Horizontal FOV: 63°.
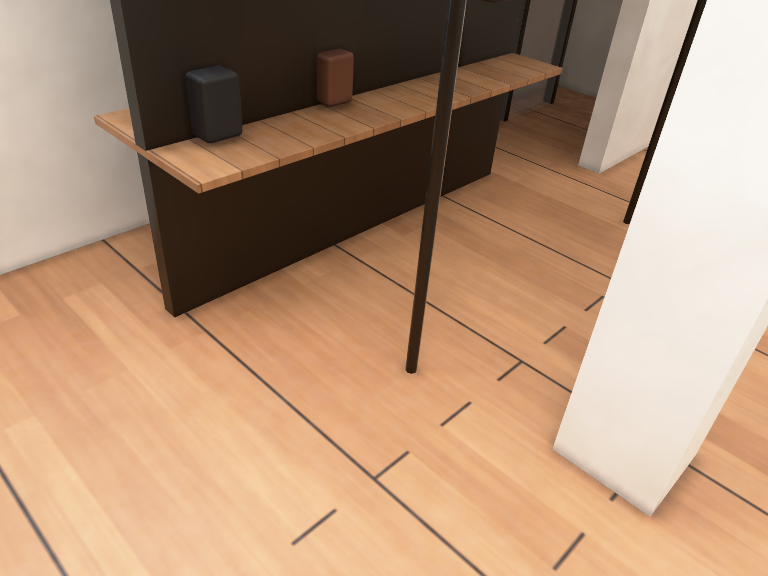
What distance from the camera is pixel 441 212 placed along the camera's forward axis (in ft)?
8.811

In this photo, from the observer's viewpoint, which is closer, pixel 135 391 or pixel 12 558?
pixel 12 558

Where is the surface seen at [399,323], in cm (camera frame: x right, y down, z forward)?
(5.1, 11.7, 205.7)

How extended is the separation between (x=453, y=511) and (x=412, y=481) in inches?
4.94

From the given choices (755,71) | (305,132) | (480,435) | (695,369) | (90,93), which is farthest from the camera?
(90,93)

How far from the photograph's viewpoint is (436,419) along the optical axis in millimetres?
1728

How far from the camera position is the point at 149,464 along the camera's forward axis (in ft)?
5.072

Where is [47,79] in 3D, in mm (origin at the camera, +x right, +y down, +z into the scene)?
(-1054, -653, 1949)

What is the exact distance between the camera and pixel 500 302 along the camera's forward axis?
7.179 ft

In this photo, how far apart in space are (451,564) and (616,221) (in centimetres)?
183.5

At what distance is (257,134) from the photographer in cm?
180.2

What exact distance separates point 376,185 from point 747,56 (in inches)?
61.34

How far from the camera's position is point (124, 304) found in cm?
204.2

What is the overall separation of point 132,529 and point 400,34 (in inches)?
67.75

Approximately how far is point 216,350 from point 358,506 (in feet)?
2.263

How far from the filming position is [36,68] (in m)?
1.913

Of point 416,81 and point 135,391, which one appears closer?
point 135,391

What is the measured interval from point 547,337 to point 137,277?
1.415 meters

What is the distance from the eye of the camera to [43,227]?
7.074ft

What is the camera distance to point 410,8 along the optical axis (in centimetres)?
212.6

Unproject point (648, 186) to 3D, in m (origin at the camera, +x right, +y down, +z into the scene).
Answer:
(0.511, -0.196, 1.202)

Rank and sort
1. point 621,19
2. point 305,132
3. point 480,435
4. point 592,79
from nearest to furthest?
point 480,435 < point 305,132 < point 621,19 < point 592,79

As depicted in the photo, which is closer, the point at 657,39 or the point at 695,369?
the point at 695,369
